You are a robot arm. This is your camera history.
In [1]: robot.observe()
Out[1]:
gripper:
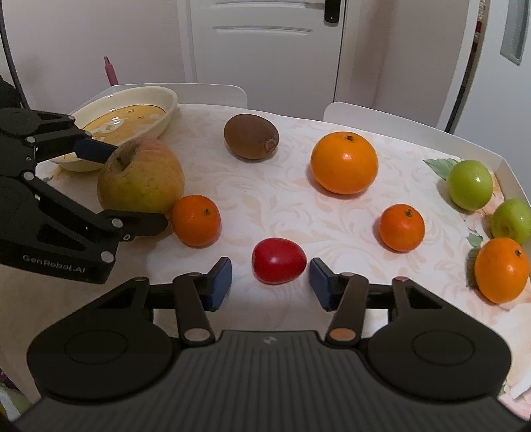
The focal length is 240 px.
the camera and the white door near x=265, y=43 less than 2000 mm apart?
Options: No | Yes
Yes
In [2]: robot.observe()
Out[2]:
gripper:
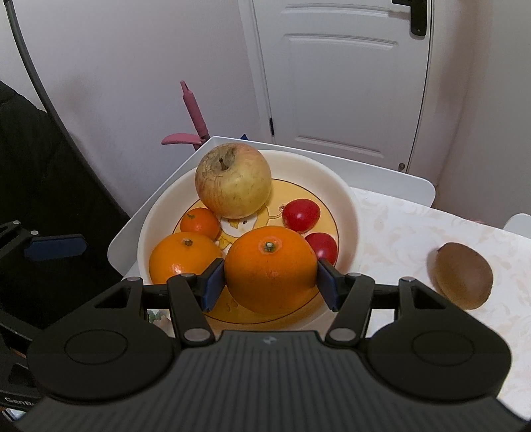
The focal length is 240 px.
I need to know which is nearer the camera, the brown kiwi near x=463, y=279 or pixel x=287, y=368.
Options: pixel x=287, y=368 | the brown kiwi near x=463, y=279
pixel x=287, y=368
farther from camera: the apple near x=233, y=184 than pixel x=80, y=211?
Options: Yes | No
No
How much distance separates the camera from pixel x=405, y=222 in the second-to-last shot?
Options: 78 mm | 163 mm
163 mm
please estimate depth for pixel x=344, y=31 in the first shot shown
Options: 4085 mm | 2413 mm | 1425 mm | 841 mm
841 mm
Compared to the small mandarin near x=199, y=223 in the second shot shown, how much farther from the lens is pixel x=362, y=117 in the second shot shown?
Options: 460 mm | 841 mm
841 mm
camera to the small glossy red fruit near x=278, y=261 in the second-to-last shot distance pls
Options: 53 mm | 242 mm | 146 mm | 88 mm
146 mm
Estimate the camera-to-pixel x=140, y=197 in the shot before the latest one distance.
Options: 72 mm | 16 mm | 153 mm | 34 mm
153 mm
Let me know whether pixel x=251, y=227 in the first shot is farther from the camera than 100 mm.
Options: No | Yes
Yes
